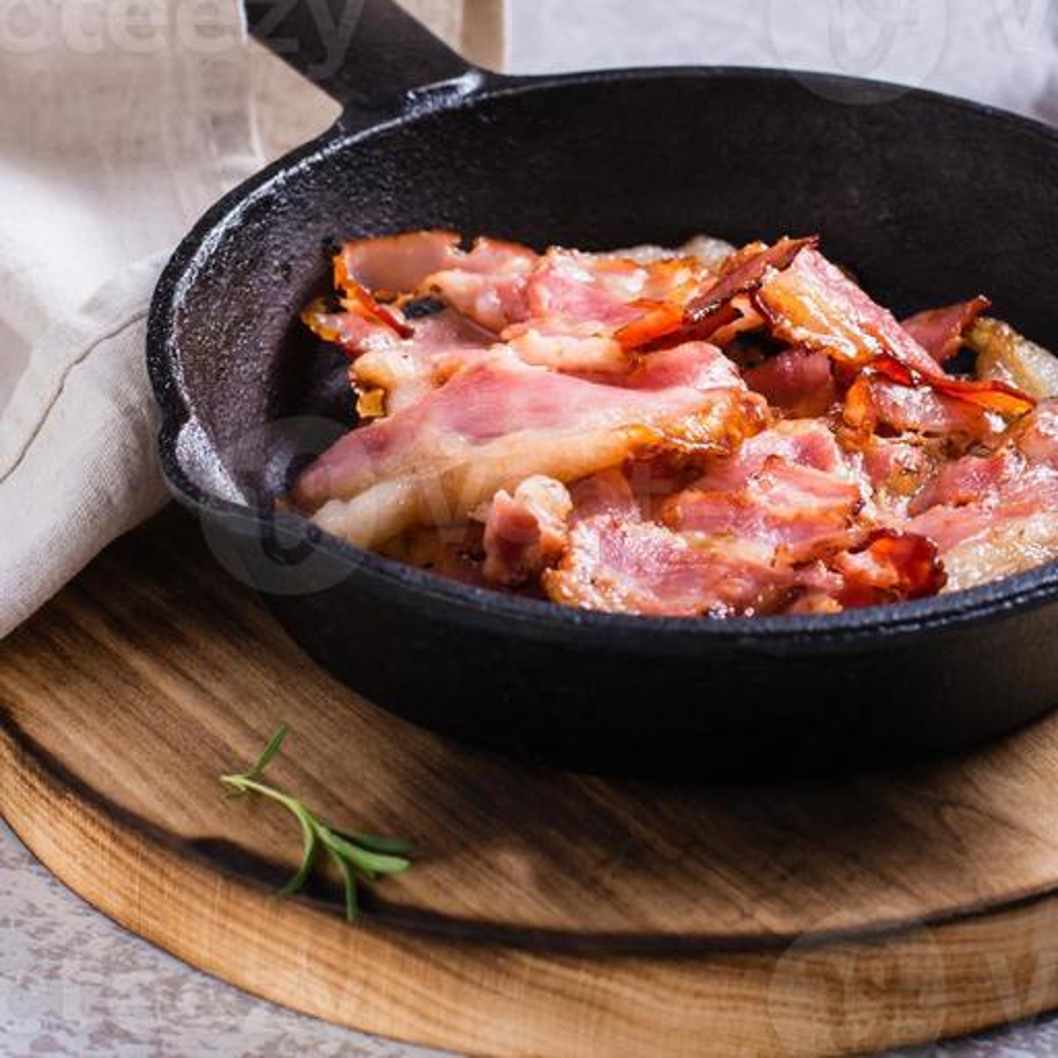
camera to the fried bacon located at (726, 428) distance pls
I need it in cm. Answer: 56.7
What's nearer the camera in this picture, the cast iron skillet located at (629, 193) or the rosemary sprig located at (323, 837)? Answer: rosemary sprig
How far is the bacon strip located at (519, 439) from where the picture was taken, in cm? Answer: 56.1
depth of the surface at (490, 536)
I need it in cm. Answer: 54.6
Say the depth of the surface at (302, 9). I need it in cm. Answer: 64.7
